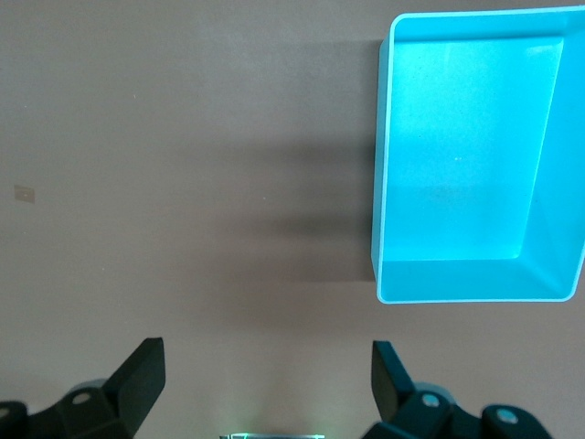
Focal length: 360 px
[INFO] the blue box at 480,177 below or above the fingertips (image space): above
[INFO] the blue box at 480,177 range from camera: 483 mm
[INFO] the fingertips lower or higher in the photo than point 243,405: higher
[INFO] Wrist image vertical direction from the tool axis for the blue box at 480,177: up
